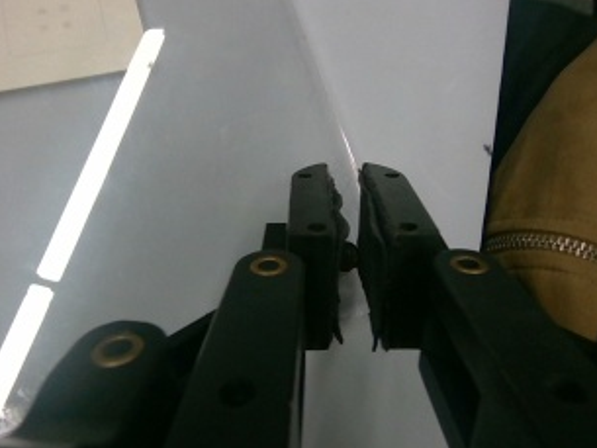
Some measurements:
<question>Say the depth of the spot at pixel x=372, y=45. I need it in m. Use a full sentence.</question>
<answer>The spot at pixel x=372, y=45 appears at a camera distance of 0.142 m.</answer>
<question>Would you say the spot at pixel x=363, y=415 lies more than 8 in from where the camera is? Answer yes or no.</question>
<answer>no</answer>
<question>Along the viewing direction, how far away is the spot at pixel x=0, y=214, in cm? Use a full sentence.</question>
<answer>The estimated depth of the spot at pixel x=0, y=214 from the camera is 11.1 cm.</answer>
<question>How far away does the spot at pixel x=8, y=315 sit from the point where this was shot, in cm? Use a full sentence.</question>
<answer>The spot at pixel x=8, y=315 has a depth from the camera of 10.4 cm.</answer>
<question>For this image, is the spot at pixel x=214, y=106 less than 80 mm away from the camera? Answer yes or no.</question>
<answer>no</answer>
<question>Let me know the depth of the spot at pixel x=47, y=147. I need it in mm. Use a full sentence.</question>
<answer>The spot at pixel x=47, y=147 has a depth from the camera of 118 mm.</answer>
